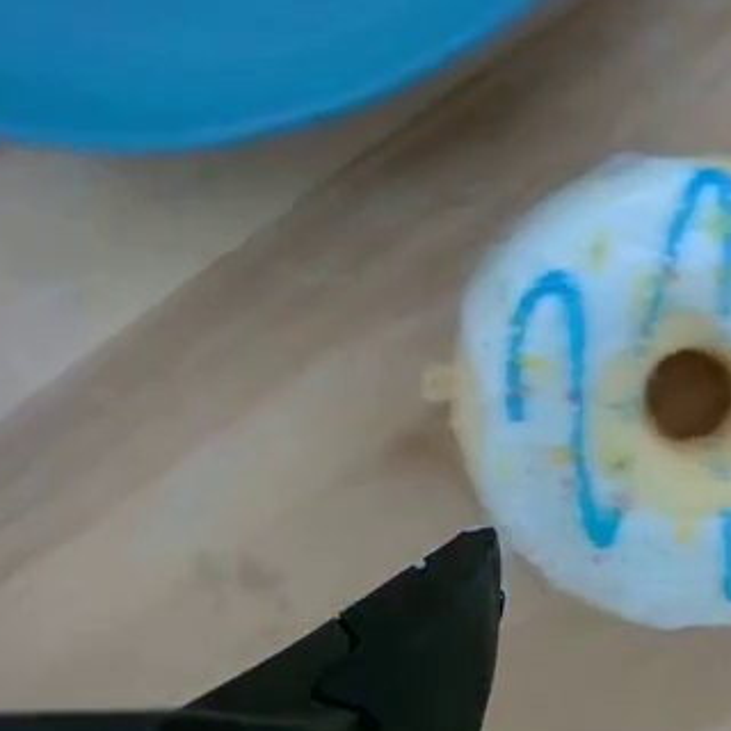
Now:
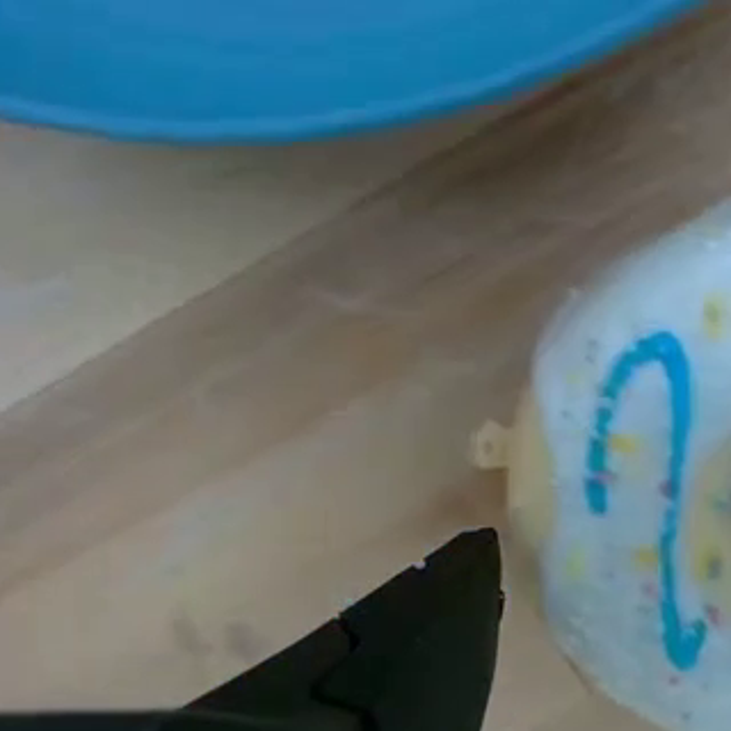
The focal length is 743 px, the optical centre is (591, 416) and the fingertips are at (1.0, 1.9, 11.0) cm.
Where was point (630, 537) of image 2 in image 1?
[546, 438]
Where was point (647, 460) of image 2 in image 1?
[554, 373]
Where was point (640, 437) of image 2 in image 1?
[546, 355]
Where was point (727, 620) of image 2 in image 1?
[637, 504]
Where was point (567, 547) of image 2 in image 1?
[496, 451]
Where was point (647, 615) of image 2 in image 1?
[567, 504]
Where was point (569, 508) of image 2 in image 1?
[495, 419]
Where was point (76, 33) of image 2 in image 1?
[68, 71]
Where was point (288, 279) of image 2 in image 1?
[262, 261]
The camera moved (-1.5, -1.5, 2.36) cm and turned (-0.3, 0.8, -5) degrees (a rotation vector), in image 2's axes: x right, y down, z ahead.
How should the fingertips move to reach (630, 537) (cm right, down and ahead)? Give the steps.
Same point in image 1: (546, 438)
Lens distortion: small
Without the rotation = (546, 438) rotated by (0.3, -0.8, 5) degrees = (534, 430)
Shift in y = 430 − 537 = -107 px
Pixels from centre = 430 − 416 = 14 px
Depth = (focal length × move down − pixels from centre × move ahead) ÷ shift = (743 × (-1.5) − 14 × 2.36) ÷ (-107) = (-1114.5 − 33.04) ÷ (-107) = -1147.54 ÷ (-107) = 10.7 cm
Right of the camera = (x − centre x) × depth ÷ focal length = (630 − 591) × 10.7 ÷ 743 = 0.6 cm
Down from the camera = (y − centre y) × depth ÷ focal length = (537 − 416) × 10.7 ÷ 743 = 1.7 cm
Offset = (right, down, depth) − fingertips = (0.6, 1.7, 10.7) − (1.0, 1.9, 11.0) = (-0.4, -0.2, -0.3) cm
If I closed now, would that point be between the fingertips? yes
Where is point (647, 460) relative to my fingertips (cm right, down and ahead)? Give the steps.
Same point in image 1: (554, 373)
Lens distortion: small
Without the rotation = (554, 373) rotated by (0.3, -0.8, 5) degrees = (548, 366)
Shift in x = 548 − 647 = -99 px
Pixels from centre = 548 − 591 = -43 px
Depth = (focal length × move right − pixels from centre × move ahead) ÷ shift = (743 × (-1.5) − (-43) × 2.36) ÷ (-99) = (-1114.5 − (-101.48)) ÷ (-99) = -1013.02 ÷ (-99) = 10.2 cm
Right of the camera = (x − centre x) × depth ÷ focal length = (647 − 591) × 10.2 ÷ 743 = 0.8 cm
Down from the camera = (y − centre y) × depth ÷ focal length = (460 − 416) × 10.2 ÷ 743 = 0.6 cm
Offset = (right, down, depth) − fingertips = (0.8, 0.6, 10.2) − (1.0, 1.9, 11.0) = (-0.2, -1.3, -0.8) cm
If I closed now, would that point be between the fingertips? maybe
